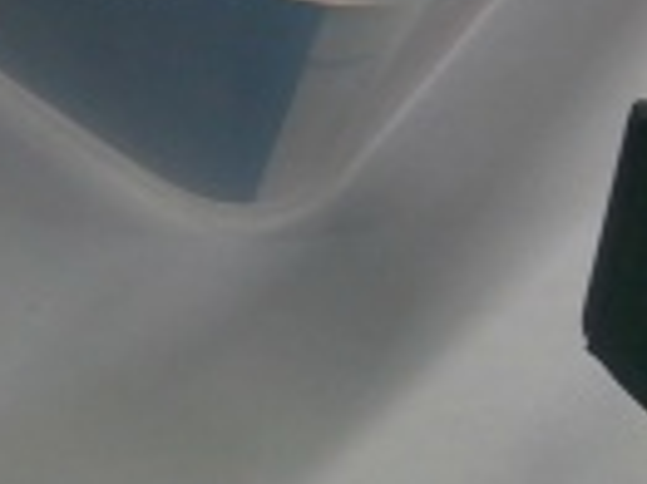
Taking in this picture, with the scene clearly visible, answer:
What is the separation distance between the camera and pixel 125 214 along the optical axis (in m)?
0.140

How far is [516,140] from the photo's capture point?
16.0 cm

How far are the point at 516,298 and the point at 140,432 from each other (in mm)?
52

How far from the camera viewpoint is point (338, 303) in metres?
0.142

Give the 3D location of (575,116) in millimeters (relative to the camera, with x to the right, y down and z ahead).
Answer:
(34, -18, 165)

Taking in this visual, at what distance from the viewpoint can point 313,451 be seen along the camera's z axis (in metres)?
0.132

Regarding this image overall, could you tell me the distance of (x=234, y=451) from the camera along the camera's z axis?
129mm

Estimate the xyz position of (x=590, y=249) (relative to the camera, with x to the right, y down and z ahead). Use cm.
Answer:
(3.4, 0.1, 15.5)

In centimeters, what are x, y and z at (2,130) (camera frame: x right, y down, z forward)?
(-4.3, -1.5, 14.1)

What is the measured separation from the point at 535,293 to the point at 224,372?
4.2cm

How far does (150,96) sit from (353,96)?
25mm

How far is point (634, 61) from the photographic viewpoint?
0.564 feet

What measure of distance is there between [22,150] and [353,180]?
45mm

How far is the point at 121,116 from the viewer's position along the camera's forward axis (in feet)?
0.454

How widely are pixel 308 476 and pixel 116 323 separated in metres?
0.029

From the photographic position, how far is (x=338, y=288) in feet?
0.468

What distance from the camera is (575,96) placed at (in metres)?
0.166
